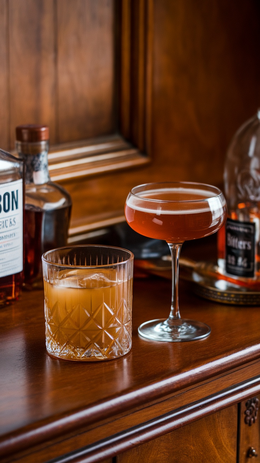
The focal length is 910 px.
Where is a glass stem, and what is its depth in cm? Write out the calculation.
Pixel: (175, 284)
Opposite edges: (173, 324), (175, 244)
Size in pixels = √((175 - 173)² + (324 - 244)²) = 80 px
Actual size ≈ 8.4 cm
Distance from the camera = focal length × actual size / size in pixels = 910 × 8.4 / 80 = 95.5 cm
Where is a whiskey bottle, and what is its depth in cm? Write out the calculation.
Pixel: (41, 202)
Opposite edges: (36, 124), (42, 284)
Size in pixels = √((42 - 36)² + (284 - 124)²) = 160 px
Actual size ≈ 18.6 cm
Distance from the camera = focal length × actual size / size in pixels = 910 × 18.6 / 160 = 105.8 cm
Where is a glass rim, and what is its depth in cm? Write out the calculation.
Pixel: (176, 183)
Opposite edges: (130, 191), (222, 191)
Size in pixels = 222 - 130 = 92 px
Actual size ≈ 9.9 cm
Distance from the camera = focal length × actual size / size in pixels = 910 × 9.9 / 92 = 97.9 cm
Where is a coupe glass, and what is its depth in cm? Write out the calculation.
Pixel: (175, 228)
Opposite edges: (172, 341), (176, 182)
Size in pixels = √((176 - 172)² + (341 - 182)²) = 159 px
Actual size ≈ 16.1 cm
Distance from the camera = focal length × actual size / size in pixels = 910 × 16.1 / 159 = 92.1 cm
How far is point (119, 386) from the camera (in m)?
0.82
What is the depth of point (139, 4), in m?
1.23
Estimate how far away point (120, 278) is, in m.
0.88
